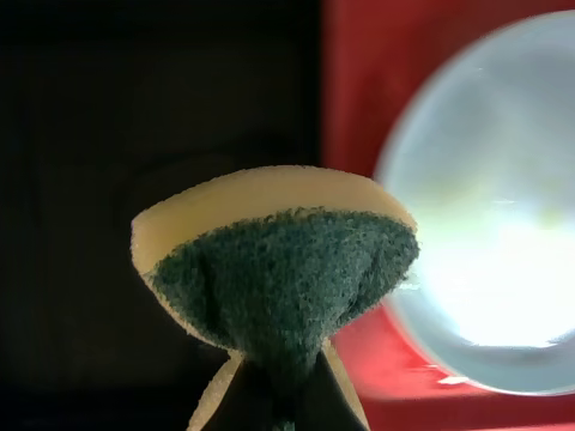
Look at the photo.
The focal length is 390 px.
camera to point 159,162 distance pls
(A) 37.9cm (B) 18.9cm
B
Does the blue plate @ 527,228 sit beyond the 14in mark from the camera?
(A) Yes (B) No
B
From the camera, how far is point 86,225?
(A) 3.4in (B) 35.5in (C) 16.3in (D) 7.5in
D
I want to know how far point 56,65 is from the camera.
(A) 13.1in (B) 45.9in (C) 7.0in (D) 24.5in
C
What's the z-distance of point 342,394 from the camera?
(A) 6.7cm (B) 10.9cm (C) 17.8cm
A
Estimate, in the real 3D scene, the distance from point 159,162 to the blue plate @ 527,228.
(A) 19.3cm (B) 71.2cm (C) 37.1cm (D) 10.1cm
A
